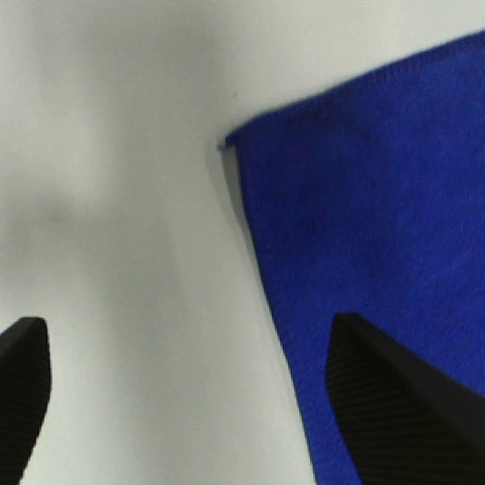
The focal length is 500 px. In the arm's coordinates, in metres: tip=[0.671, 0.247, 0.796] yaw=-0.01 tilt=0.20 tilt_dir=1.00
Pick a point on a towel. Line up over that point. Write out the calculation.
Towel: at (392, 223)
Spot straight below the gripper: (165, 269)
Error right in the picture ≈ 0.088 m
Error up in the picture ≈ 0.017 m
Picture right, in the arm's axes = (cos(yaw), sin(yaw)) = (cos(-0.01), sin(-0.01)) = (1.000, -0.010)
Picture up, in the arm's axes = (-sin(yaw), cos(yaw)) = (0.010, 1.000)
Move = error right × picture right + error up × picture up = 0.088 × (1.000, -0.010) + 0.017 × (0.010, 1.000) = (0.088, 0.016) m
Goal = tip + move = (0.671, 0.247) + (0.088, 0.016) = (0.759, 0.263) m
Length of the move = √(0.088² + 0.016²) = 0.089 m
Lined up before the move (within 0.02 m)? 0.089 ≥ 0.02, so no
